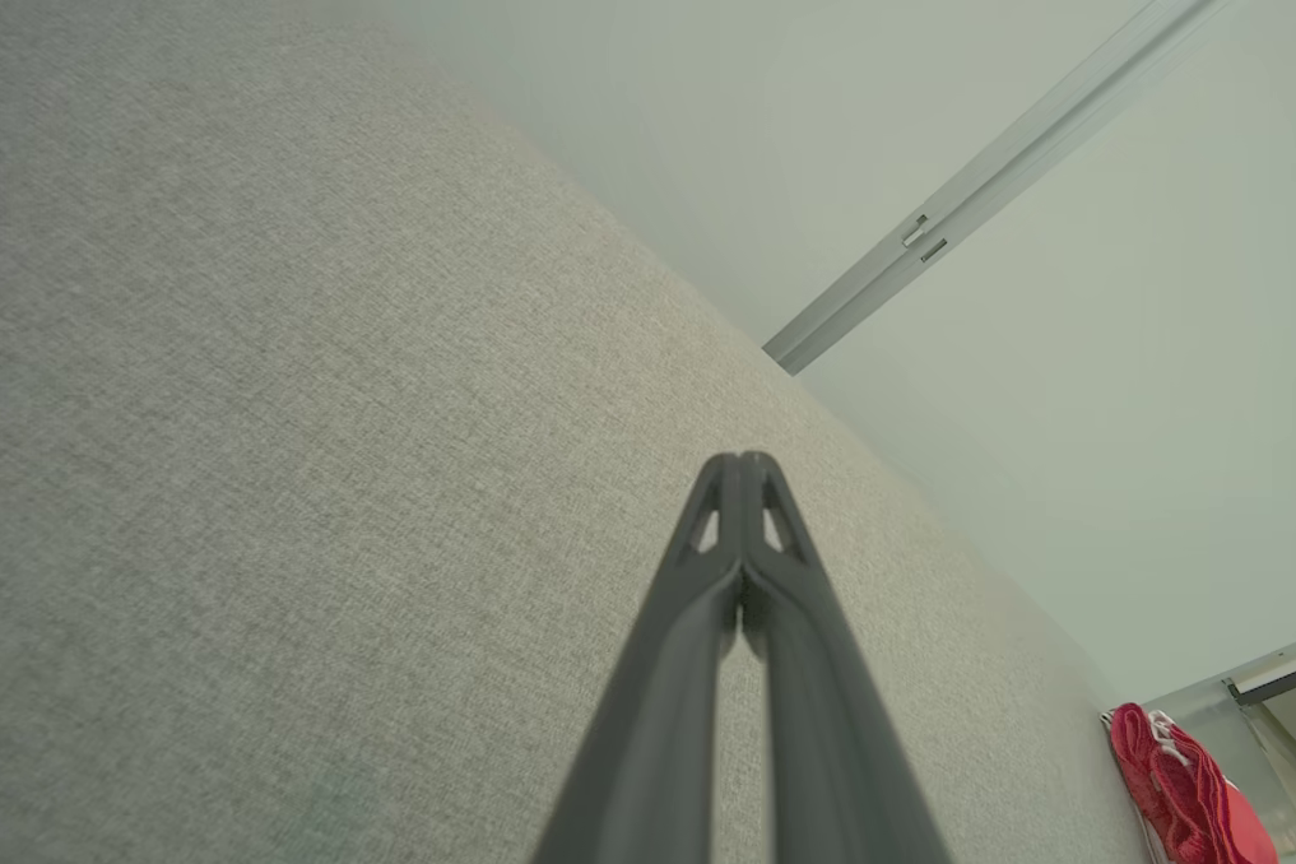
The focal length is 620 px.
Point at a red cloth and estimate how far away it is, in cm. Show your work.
Pixel: (1198, 813)
Edges: (1157, 834), (1237, 792)
Apparent size = √((1237 - 1157)² + (834 - 792)²) = 90 px
Actual size ≈ 6.4 cm
Depth = focal length × actual size / apparent size = 620 × 6.4 / 90 = 44.1 cm
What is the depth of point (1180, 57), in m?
0.607
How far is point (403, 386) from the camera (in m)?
0.217
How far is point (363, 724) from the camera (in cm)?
15.7
